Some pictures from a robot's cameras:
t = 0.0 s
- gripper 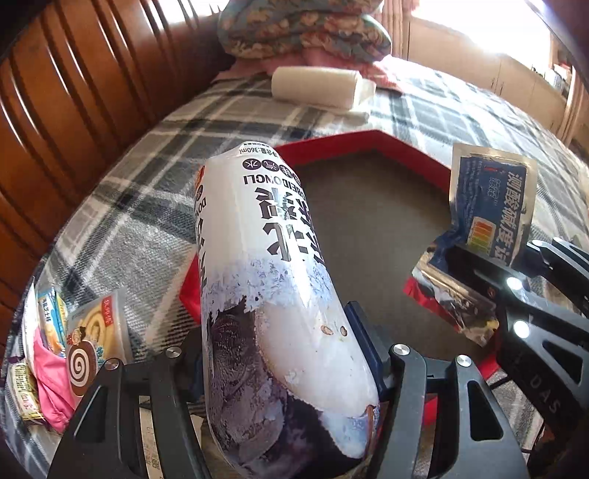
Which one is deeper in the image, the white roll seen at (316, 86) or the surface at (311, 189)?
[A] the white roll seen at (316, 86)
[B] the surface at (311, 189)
[A]

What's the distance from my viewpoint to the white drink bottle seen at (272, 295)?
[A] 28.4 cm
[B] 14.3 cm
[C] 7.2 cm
[C]

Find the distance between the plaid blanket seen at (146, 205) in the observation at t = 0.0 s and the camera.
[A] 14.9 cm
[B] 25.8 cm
[B]

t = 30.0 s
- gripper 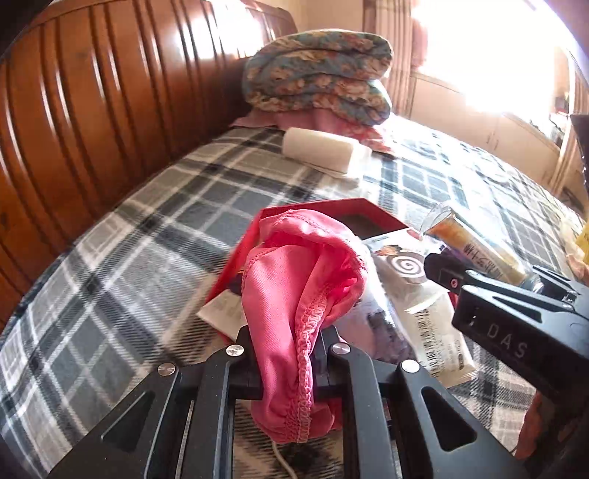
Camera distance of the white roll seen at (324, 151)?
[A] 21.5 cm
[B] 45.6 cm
[B]

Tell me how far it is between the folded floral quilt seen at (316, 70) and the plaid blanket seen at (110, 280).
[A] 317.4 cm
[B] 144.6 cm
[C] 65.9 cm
[C]

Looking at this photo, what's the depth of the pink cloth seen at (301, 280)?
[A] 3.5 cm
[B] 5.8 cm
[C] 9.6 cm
[C]

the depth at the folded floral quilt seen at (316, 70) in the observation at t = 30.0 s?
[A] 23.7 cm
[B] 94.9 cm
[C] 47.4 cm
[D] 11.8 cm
[C]

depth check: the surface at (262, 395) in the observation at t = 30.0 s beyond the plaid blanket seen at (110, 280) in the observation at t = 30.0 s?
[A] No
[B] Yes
[A]

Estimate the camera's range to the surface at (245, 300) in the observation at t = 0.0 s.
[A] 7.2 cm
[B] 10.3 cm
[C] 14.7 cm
[A]

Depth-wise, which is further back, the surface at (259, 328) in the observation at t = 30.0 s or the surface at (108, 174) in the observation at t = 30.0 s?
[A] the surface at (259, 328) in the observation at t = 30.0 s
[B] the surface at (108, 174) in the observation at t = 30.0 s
[B]

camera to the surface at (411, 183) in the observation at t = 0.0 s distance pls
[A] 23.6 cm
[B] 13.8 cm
[A]

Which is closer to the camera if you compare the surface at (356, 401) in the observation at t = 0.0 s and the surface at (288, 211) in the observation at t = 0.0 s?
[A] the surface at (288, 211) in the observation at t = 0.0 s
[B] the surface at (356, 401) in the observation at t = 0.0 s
[B]

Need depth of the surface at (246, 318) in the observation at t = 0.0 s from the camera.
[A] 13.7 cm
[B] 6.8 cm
[B]

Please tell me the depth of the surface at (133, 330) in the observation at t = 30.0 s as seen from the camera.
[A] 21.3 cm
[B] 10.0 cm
[A]

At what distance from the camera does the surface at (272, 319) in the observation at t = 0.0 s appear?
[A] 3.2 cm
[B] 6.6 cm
[B]

